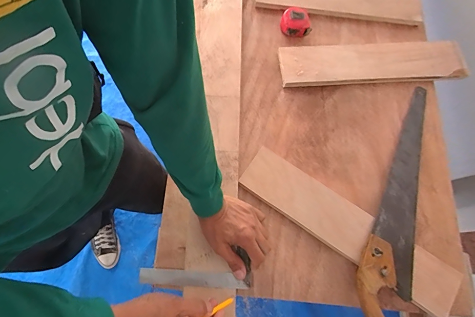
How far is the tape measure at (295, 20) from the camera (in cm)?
72.4
